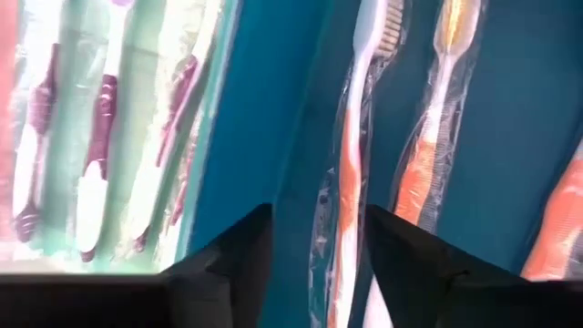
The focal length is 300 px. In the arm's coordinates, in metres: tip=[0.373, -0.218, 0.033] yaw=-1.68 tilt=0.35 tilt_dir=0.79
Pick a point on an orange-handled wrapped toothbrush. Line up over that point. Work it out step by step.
Orange-handled wrapped toothbrush: pixel (351, 173)
Where the gripper would land: (332, 195)
Error right in the image ~ 0.010 m
Error up in the image ~ 0.012 m
Image right, in the arm's axes = (cos(yaw), sin(yaw)) = (cos(-1.68), sin(-1.68)) = (-0.109, -0.994)
Image up, in the arm's axes = (-sin(yaw), cos(yaw)) = (0.994, -0.109)
Move = error right * image right + error up * image up = 0.010 * (-0.109, -0.994) + 0.012 * (0.994, -0.109) = (0.011, -0.011) m
Goal = tip + move = (0.373, -0.218) + (0.011, -0.011) = (0.384, -0.229) m
Length of the move = sqrt(0.011**2 + (-0.011)**2) = 0.016 m
Lined up already (within 0.02 m)? 0.016 < 0.02, so yes
